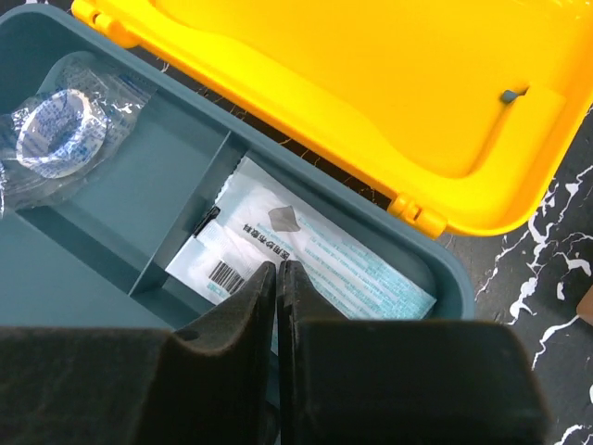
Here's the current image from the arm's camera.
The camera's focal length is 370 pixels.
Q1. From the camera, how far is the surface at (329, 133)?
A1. about 14.6cm

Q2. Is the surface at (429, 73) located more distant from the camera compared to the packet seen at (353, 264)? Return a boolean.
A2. true

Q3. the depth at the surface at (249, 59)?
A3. about 15.5cm

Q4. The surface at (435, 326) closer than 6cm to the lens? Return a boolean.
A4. true

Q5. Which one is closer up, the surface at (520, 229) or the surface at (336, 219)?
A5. the surface at (336, 219)

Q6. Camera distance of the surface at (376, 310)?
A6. about 13.9cm

